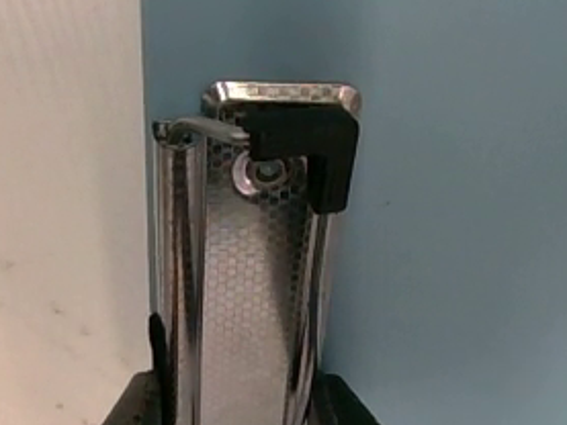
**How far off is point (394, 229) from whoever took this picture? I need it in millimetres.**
Depth: 129 millimetres.

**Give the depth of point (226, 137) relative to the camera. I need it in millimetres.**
The camera is 111 millimetres from point (226, 137).

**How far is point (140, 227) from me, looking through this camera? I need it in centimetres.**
Its depth is about 23.9 centimetres.

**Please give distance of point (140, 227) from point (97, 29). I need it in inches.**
2.5 inches

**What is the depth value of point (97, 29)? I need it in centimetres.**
It's roughly 20.1 centimetres from the lens.

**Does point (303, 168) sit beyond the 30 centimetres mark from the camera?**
Nope

